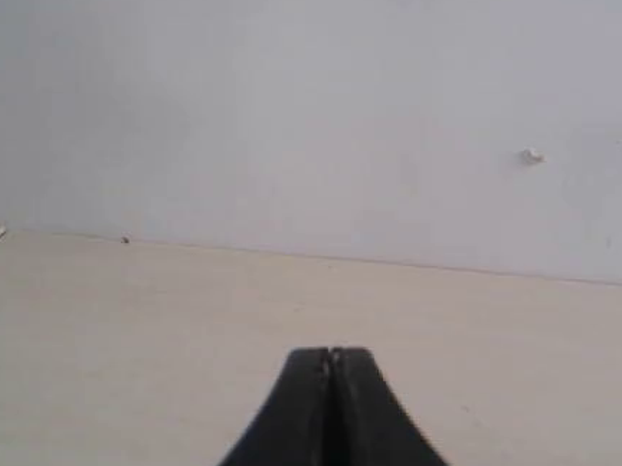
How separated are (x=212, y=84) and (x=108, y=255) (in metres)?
0.20

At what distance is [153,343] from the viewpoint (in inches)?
22.02

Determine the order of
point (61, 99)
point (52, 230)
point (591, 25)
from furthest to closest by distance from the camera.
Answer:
1. point (52, 230)
2. point (61, 99)
3. point (591, 25)

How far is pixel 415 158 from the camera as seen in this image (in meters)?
0.65

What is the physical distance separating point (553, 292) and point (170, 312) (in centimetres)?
35.9

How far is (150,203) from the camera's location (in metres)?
0.70

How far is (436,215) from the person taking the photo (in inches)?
26.72

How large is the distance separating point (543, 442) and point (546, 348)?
123 millimetres

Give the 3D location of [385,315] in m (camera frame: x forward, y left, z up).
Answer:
(0.618, -0.065, -0.072)

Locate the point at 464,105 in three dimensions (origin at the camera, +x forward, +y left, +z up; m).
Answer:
(0.619, -0.135, 0.112)

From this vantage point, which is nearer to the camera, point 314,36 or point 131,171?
point 314,36

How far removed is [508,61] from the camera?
1.953 feet

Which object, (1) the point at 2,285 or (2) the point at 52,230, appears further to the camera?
(2) the point at 52,230

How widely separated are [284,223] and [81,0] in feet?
0.88

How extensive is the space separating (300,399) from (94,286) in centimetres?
57.5

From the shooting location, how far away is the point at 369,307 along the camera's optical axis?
0.63m

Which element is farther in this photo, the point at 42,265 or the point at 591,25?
the point at 42,265

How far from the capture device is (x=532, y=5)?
570 millimetres

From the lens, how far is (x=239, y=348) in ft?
1.83

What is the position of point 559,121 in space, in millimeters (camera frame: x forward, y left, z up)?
(619, -219, 98)

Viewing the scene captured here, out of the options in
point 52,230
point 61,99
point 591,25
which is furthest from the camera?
point 52,230

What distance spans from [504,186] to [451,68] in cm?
12.7

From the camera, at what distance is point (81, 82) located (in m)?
0.64
